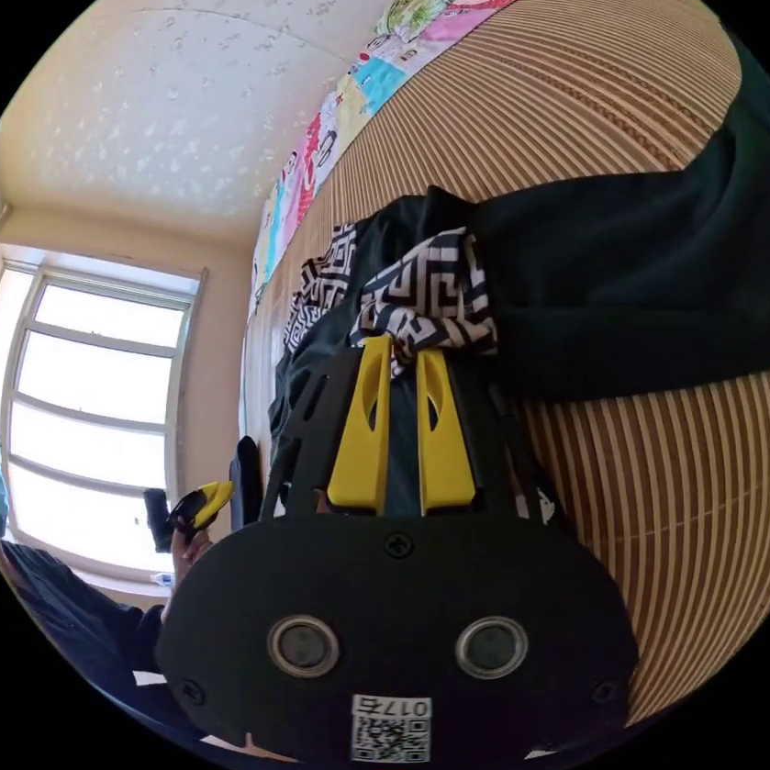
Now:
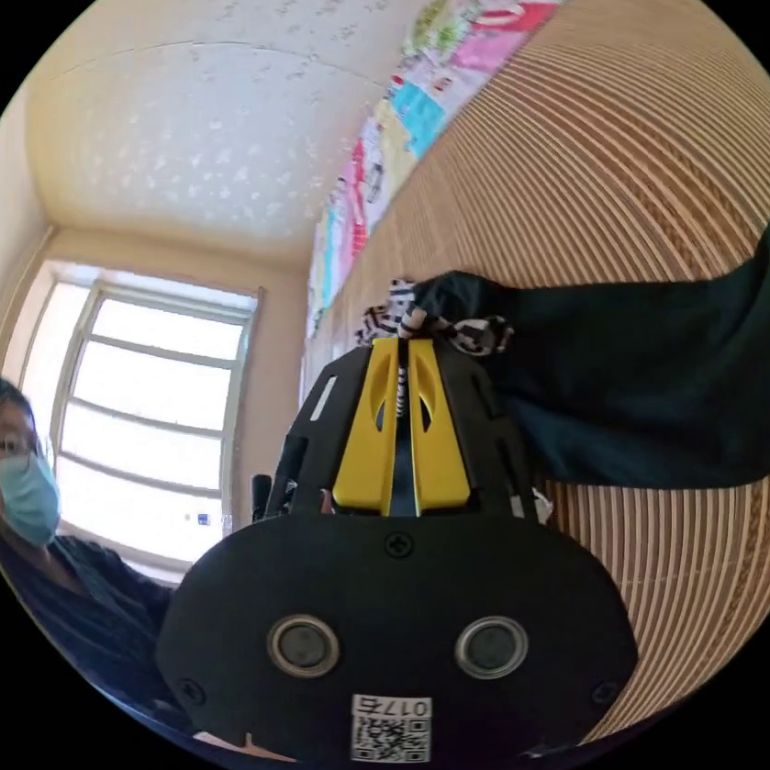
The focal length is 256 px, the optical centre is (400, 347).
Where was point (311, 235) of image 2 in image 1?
[259, 213]
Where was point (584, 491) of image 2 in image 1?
[578, 422]
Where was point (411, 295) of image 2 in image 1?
[353, 234]
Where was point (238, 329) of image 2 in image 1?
[179, 315]
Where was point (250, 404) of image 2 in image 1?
[191, 393]
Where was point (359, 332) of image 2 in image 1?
[298, 292]
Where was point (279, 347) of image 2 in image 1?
[222, 332]
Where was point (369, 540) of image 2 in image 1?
on the gripper
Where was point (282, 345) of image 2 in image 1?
[224, 330]
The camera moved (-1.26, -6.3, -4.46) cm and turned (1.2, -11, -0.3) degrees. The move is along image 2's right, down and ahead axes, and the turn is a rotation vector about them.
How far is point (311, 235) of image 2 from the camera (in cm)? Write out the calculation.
Match in image 1: (259, 213)
Lens distortion: too large to triangulate
Depth ≈ 147.3 cm
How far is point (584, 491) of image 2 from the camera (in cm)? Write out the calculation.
Match in image 1: (578, 422)
Lens distortion: too large to triangulate
Depth ≈ 15.0 cm
